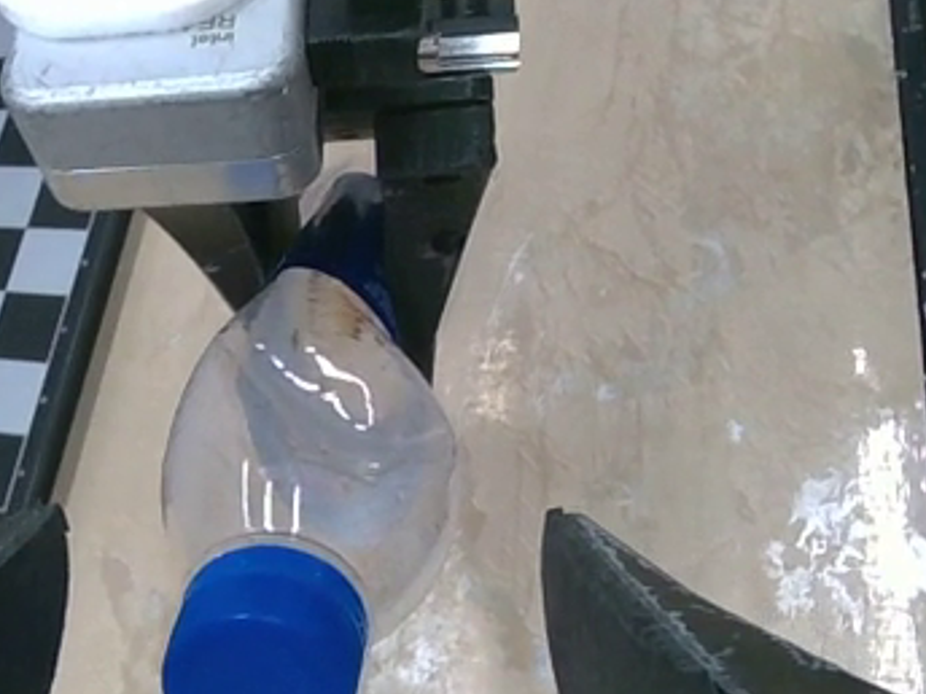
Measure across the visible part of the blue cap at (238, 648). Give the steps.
Real size ≈ 2.7 cm
Edge pixels: (172, 630), (359, 683)
Apparent size = √((359 - 172)² + (683 - 630)²) = 194 px
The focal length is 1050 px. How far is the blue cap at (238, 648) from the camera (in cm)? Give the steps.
Distance from the camera = focal length × real size / apparent size = 1050 × 2.7 / 194 = 14.6 cm
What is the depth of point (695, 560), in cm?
40.2
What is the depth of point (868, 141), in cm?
45.2
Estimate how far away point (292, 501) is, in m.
0.176
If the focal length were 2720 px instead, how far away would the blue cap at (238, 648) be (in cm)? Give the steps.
Distance from the camera = focal length × real size / apparent size = 2720 × 2.7 / 194 = 37.9 cm
